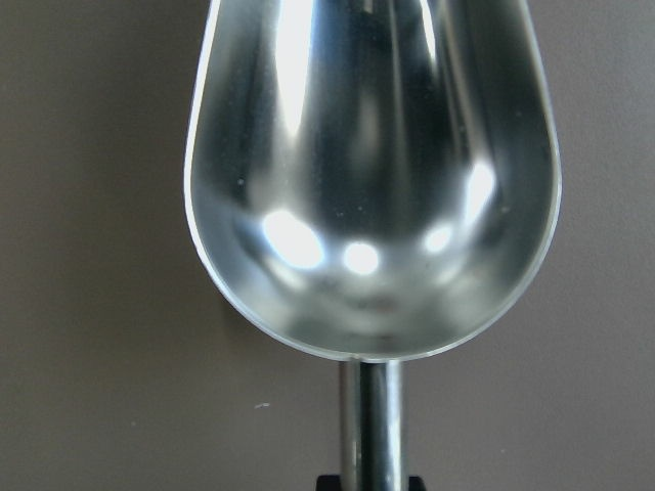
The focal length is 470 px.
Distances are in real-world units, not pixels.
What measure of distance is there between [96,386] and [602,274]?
199mm

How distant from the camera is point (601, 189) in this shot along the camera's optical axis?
169mm

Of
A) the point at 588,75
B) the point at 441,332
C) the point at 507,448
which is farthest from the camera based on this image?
the point at 507,448

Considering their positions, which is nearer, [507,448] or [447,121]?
[447,121]

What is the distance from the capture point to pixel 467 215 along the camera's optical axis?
143 mm

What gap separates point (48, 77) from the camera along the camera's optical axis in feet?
0.56

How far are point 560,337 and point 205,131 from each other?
14.7 cm

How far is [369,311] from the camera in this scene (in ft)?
0.45

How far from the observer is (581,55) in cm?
16.3

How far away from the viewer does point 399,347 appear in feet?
0.43

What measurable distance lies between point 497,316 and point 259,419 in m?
0.10

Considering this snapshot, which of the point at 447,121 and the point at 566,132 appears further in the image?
the point at 566,132

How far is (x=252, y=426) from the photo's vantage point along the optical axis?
0.19 m

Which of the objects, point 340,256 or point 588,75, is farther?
point 588,75

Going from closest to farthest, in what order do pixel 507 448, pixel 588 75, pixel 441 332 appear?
1. pixel 441 332
2. pixel 588 75
3. pixel 507 448

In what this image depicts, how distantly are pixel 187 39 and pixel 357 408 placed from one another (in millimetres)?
138

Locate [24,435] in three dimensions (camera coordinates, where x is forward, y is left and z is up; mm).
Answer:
(192, 125, -78)

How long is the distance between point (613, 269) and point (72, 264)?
0.666ft

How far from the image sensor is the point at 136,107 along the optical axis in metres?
0.17

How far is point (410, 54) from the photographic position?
14.6 centimetres

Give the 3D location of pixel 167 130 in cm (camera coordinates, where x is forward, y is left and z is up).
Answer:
(17.3, 5.9, 4.2)

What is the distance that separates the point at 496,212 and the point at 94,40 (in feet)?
0.50

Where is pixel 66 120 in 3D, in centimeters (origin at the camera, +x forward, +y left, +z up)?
(17.4, 9.7, 4.6)
